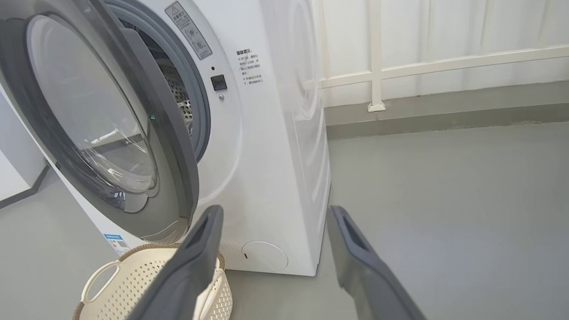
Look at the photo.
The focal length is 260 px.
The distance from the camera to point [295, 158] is 43 centimeters.
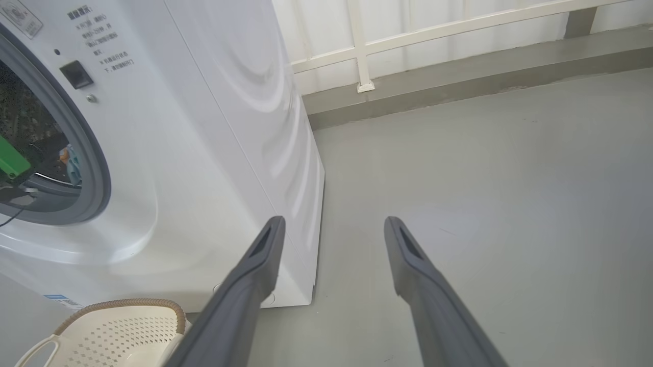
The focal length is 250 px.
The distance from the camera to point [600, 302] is 33 centimeters.
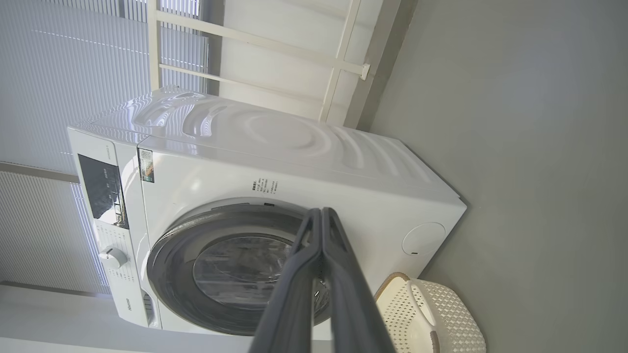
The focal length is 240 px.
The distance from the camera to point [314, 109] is 118 centimeters.
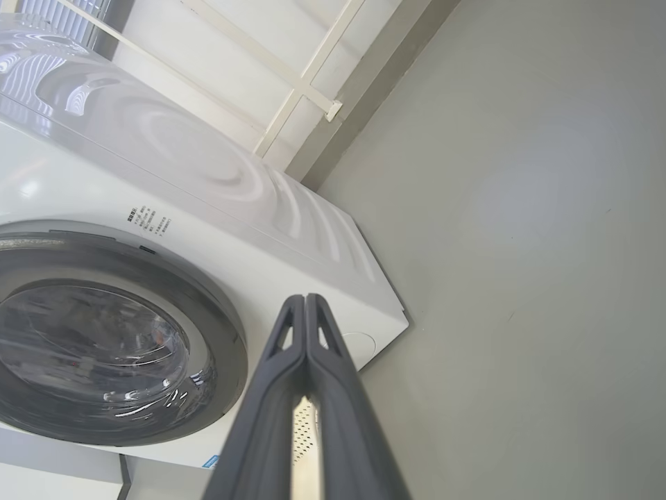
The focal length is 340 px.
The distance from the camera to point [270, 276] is 46 centimeters.
